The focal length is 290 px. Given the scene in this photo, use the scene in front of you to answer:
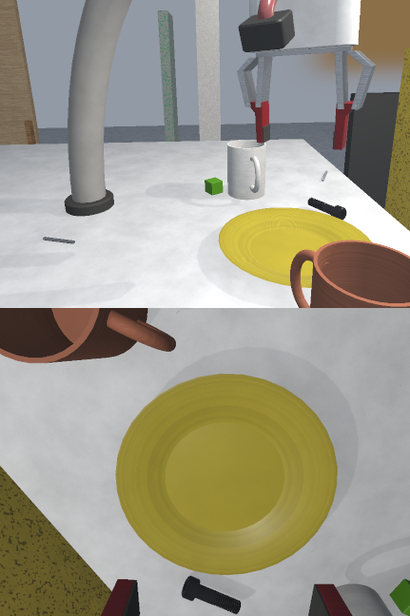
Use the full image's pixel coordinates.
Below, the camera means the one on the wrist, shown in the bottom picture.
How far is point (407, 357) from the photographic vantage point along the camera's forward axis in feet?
0.82

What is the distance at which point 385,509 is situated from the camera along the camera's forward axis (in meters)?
0.30

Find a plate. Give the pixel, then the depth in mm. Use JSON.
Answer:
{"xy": [226, 474], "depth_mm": 293}

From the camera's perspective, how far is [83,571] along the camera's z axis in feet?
2.48

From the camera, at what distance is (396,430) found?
0.27 metres

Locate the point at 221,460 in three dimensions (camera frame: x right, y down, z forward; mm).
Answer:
(16, -2, 287)

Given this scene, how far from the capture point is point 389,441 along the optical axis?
27.8 cm

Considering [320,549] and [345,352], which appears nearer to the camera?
[345,352]

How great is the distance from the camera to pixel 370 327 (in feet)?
0.80

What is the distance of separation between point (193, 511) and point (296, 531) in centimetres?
10.7

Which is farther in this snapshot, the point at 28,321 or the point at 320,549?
the point at 320,549

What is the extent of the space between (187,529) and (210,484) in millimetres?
58

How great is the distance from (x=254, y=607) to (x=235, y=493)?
0.526ft

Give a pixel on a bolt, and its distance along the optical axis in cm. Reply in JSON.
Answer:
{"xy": [208, 595], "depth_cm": 33.2}

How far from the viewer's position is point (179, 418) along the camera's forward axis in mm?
267

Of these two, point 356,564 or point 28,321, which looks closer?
point 28,321

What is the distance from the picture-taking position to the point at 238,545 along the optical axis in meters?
0.32

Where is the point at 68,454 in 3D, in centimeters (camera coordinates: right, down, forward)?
(-13.9, -0.7, 29.6)

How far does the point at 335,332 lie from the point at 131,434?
0.643ft
